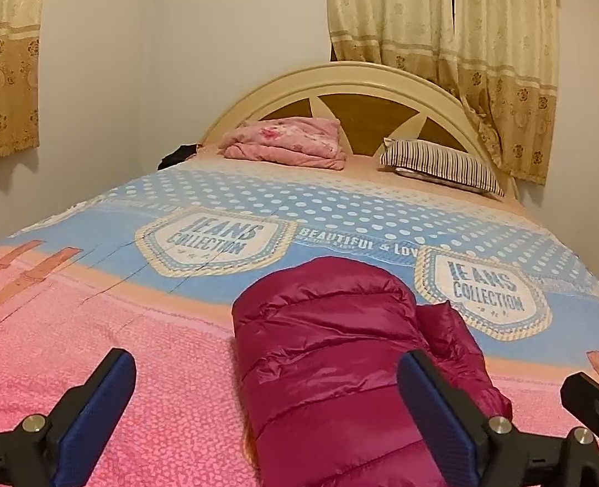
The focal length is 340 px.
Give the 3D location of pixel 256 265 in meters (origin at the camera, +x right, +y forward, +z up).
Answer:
(-0.077, 0.601, -0.039)

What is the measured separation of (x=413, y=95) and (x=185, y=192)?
1.361 meters

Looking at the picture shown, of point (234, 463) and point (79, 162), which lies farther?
point (79, 162)

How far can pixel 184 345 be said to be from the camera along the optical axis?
1.276ft

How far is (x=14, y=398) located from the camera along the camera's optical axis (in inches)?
9.23

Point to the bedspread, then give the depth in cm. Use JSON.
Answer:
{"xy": [41, 373], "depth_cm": 28.1}

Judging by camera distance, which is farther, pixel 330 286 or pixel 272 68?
pixel 272 68

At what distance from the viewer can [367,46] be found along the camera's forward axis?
1659 mm

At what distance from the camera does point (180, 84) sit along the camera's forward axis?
193.0 centimetres

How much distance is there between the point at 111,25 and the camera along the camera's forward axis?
1452 mm

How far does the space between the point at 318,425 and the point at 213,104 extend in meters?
2.063

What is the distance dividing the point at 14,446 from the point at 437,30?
82.09 inches

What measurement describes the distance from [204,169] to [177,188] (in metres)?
0.293

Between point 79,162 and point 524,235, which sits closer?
point 524,235

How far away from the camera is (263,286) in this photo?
1.231ft

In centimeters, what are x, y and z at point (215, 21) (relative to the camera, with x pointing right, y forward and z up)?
(-48.0, 174.5, 138.6)

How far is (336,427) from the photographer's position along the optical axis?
0.704 ft

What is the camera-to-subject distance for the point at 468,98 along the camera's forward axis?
1.633 metres
